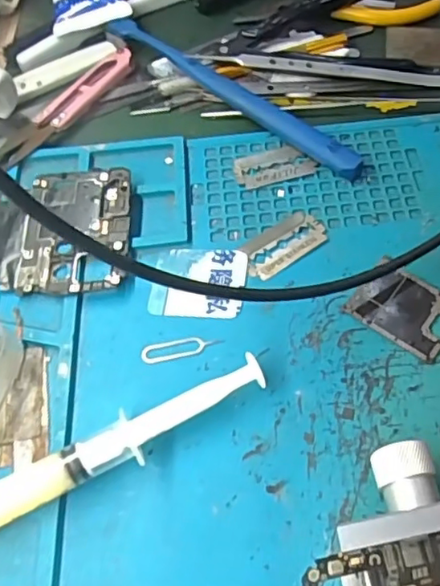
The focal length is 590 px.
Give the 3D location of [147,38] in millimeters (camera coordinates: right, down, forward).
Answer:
(-40, -146, 340)

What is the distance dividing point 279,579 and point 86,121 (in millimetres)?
247

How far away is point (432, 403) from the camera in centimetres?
22.3

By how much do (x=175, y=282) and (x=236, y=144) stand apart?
12.9cm

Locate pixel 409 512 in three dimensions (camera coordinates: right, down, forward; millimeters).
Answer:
(58, 66, 176)

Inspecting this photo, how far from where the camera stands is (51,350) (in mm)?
256

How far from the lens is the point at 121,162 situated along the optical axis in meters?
0.31

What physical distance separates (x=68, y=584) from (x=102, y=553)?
0.044 feet

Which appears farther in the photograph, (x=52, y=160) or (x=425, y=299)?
(x=52, y=160)

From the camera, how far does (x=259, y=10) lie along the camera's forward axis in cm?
36.5

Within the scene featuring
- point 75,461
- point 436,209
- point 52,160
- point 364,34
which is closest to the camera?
point 75,461

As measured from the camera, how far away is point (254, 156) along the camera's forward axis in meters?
0.30

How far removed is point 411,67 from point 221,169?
127mm

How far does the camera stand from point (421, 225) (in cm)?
26.7

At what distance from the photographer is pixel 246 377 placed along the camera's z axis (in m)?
0.23

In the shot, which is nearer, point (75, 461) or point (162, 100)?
point (75, 461)

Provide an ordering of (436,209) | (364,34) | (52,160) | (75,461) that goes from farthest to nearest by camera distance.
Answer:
(364,34) → (52,160) → (436,209) → (75,461)

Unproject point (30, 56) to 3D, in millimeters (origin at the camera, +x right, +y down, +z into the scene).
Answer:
(-107, -137, 352)

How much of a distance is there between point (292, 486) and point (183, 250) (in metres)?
0.12

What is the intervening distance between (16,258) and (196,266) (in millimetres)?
80

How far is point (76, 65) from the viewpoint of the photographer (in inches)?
13.80

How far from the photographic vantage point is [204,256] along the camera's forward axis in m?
0.27
